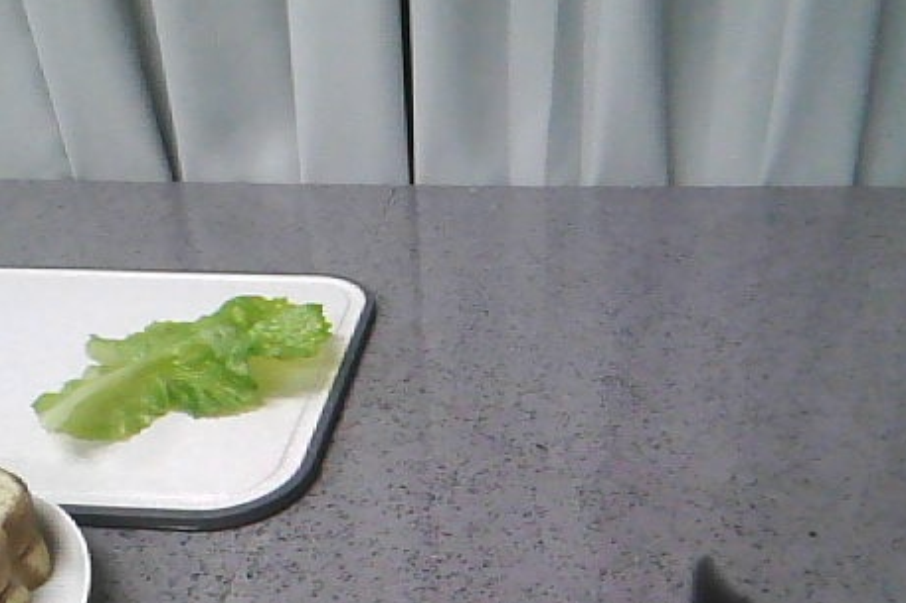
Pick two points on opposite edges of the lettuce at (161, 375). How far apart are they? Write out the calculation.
Actual span ~ 14.9 cm
Endpoints: (33, 410), (329, 330)
Apparent span = sqrt((329 - 33)**2 + (410 - 330)**2) = 307 px
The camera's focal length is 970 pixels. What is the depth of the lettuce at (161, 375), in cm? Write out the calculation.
Distance from the camera = focal length * actual span / apparent span = 970 * 14.9 / 307 = 47.1 cm
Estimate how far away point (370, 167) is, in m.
0.773
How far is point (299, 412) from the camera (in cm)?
48.8
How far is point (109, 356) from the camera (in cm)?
51.0
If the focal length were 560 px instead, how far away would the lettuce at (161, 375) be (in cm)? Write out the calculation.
Distance from the camera = focal length * actual span / apparent span = 560 * 14.9 / 307 = 27.2 cm
